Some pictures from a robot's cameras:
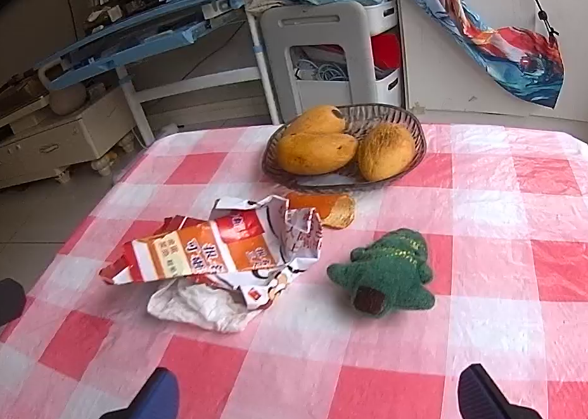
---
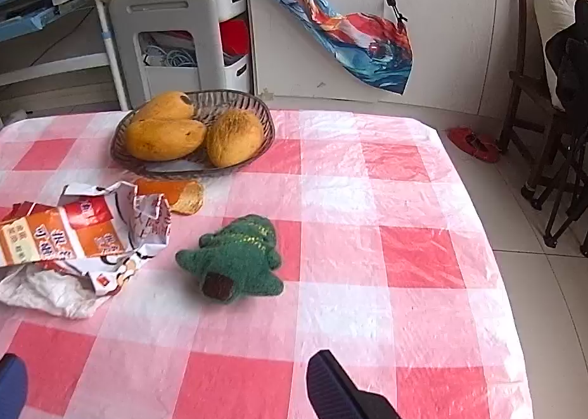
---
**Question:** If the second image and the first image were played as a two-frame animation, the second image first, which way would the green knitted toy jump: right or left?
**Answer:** right

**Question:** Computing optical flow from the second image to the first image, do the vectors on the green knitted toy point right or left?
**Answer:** right

